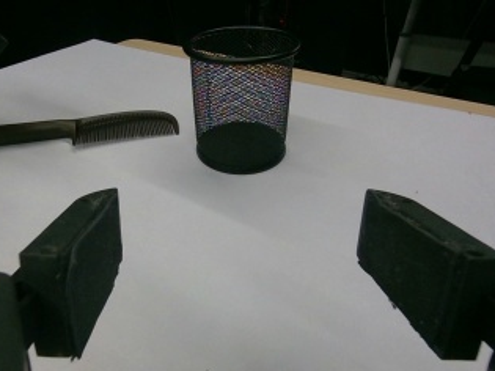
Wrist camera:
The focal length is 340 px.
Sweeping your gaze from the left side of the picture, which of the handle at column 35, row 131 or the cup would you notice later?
The cup

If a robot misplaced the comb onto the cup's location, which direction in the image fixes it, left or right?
Left

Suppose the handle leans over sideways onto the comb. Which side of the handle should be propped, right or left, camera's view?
Right

